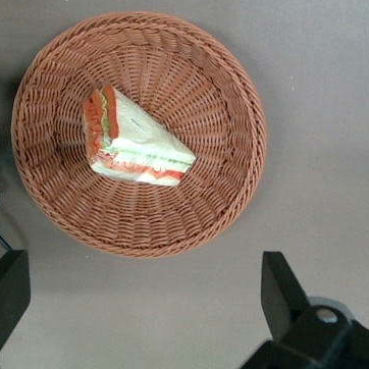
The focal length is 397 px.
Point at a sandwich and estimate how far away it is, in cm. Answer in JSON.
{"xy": [133, 143], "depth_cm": 38.2}
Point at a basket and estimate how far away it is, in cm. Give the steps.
Position in the image: (44, 94)
Endpoints: (11, 134), (265, 134)
Size in pixels = 265 − 11 = 254 px
Actual size ≈ 29.2 cm
Depth = focal length × actual size ÷ size in pixels = 397 × 29.2 ÷ 254 = 45.6 cm
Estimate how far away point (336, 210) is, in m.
0.526
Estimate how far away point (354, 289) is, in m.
0.558
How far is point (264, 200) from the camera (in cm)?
52.6
